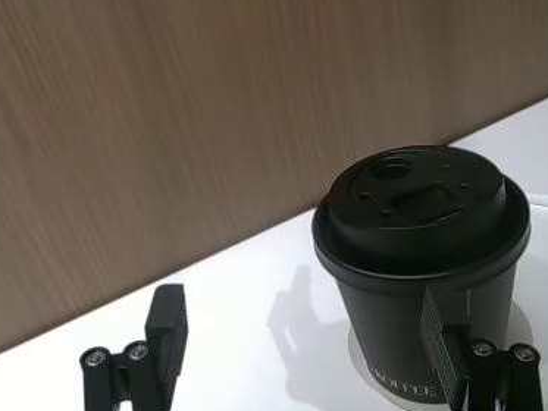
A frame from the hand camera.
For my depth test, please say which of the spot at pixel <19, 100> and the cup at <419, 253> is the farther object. spot at pixel <19, 100>
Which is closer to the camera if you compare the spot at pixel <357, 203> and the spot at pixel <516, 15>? spot at pixel <357, 203>
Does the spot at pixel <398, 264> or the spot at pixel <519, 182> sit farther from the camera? spot at pixel <519, 182>
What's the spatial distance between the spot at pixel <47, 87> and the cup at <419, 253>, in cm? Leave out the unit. 22.8
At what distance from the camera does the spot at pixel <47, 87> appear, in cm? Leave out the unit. 32.4
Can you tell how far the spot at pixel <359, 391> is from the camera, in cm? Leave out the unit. 29.1
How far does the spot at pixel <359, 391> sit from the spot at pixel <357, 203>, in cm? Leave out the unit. 10.9
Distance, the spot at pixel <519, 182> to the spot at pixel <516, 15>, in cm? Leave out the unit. 14.6
